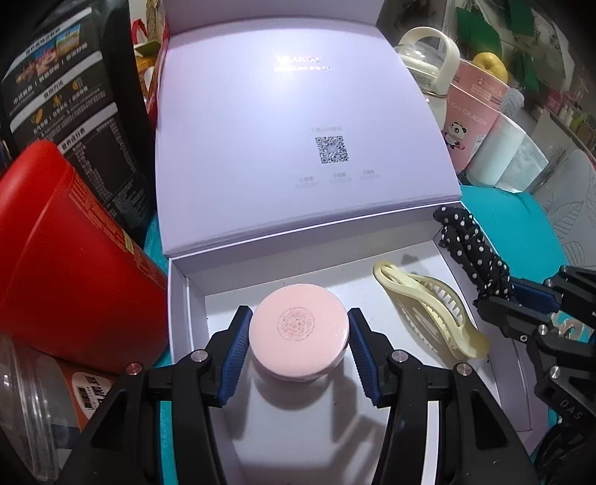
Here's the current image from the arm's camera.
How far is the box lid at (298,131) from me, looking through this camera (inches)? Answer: About 5 inches
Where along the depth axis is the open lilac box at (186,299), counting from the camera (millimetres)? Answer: About 127 millimetres
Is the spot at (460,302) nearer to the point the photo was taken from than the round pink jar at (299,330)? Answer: Nope
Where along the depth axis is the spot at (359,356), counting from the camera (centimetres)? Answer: About 9 centimetres
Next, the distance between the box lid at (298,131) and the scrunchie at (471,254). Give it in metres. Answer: About 0.13 metres
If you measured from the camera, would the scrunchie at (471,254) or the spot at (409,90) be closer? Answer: The scrunchie at (471,254)
